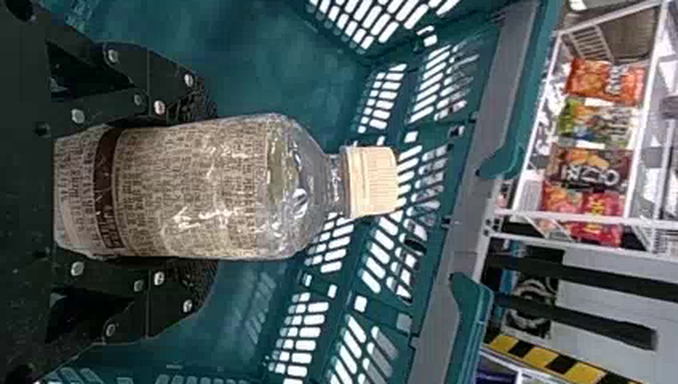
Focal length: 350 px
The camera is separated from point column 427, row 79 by 14 inches.
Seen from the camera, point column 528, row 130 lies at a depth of 11 inches.
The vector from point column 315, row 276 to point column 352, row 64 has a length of 11 inches.
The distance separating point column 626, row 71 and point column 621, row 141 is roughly 10 inches.
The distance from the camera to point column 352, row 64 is 19 inches.
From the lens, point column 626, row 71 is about 46 inches away.
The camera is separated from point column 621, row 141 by 44 inches.
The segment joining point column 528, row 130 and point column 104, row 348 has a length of 16 inches.
